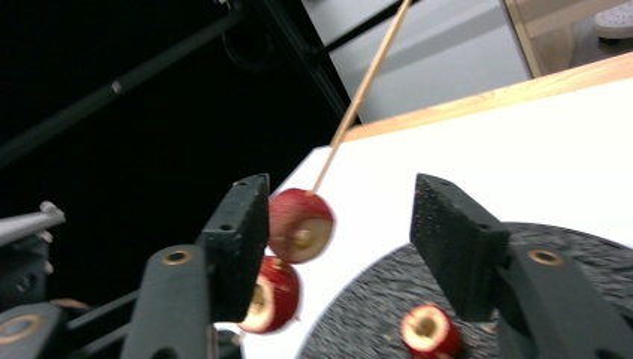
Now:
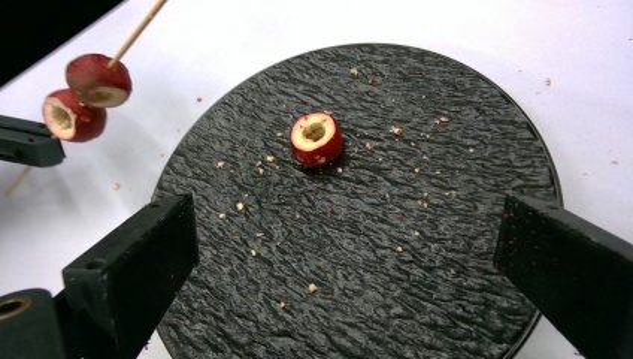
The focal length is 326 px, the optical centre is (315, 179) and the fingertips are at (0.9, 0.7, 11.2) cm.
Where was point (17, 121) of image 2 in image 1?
out of view
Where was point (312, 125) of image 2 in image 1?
[422, 321]
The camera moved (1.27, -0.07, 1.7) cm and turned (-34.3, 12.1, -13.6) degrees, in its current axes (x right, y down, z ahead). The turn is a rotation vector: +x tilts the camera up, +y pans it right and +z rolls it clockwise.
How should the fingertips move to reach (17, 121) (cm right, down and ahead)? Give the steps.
Match in image 1: out of view, so can't triangulate
Estimated depth: about 21.4 cm
Right of the camera: about -19.8 cm
Down from the camera: about -3.8 cm
Offset = (right, down, depth) - fingertips = (-19.8, -3.8, 21.4) - (0.9, 0.7, 11.2) = (-20.7, -4.5, 10.2) cm
Would closing now pinch that exact spot? no
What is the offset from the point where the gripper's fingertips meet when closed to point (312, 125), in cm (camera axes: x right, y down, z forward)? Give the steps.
Match in image 1: (422, 321)
Lens distortion: small
Without the rotation = (422, 321) rotated by (34.3, -12.1, 13.6) degrees = (333, 128)
Disparity in x = 333 - 312 = 21 px
Pixels from centre = 333 - 315 = 18 px
Depth = (focal length * move right - pixels from centre * move ahead) / disparity = (326 * 1.27 - 18 * 1.7) / 21 = (414.02 - 30.6) / 21 = 383.42 / 21 = 18.3 cm
Right of the camera = (x - centre x) * depth / focal length = (312 - 315) * 18.3 / 326 = -0.2 cm
Down from the camera = (y - centre y) * depth / focal length = (125 - 179) * 18.3 / 326 = -3.0 cm
Offset = (right, down, depth) - fingertips = (-0.2, -3.0, 18.3) - (0.9, 0.7, 11.2) = (-1.1, -3.7, 7.1) cm
Would closing now pinch that exact spot? no
